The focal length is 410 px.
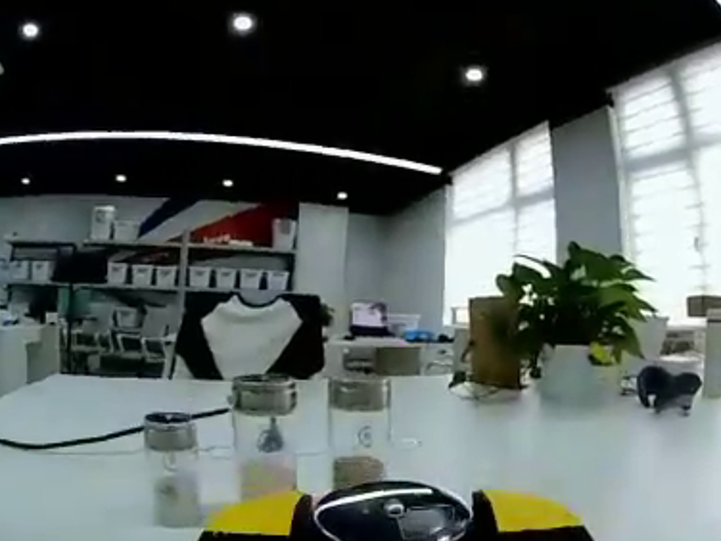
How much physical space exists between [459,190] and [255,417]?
14.289ft

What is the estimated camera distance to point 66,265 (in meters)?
3.043

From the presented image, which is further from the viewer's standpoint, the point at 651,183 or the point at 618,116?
the point at 618,116

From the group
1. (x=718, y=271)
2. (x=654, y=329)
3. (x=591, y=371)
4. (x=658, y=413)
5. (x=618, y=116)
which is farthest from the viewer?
(x=618, y=116)

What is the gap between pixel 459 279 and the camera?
420.0 cm

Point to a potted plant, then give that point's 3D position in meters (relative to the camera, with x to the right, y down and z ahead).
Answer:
[585, 311], at (0.490, 0.081, 0.780)

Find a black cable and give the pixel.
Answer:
(39, 444)

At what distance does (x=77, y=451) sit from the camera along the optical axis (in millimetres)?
371

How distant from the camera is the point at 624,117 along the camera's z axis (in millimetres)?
2264

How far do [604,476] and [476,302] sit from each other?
0.806 m

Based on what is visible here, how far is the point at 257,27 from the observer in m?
2.492

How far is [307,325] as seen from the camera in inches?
47.12

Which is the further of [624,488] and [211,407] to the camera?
[211,407]

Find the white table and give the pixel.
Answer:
(0, 532)

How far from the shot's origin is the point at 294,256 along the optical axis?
5.258m

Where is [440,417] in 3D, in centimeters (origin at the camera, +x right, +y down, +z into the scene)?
(14.2, 26.3, 68.2)

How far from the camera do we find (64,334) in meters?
3.478

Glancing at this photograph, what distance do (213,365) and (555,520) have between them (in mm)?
1189

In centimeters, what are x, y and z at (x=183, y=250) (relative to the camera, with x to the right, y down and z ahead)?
(-224.4, -29.6, 476.2)

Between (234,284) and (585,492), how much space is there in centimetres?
494.3
